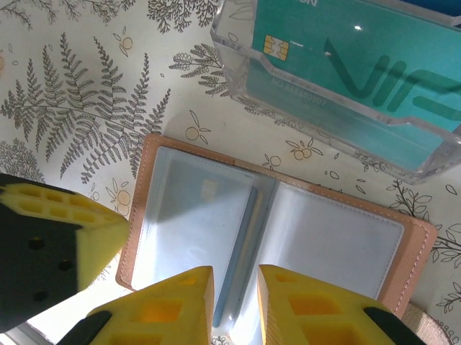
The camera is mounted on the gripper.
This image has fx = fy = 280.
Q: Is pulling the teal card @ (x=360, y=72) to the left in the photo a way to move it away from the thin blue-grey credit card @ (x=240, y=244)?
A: no
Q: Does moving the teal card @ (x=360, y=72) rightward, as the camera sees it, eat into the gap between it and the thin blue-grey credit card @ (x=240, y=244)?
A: no
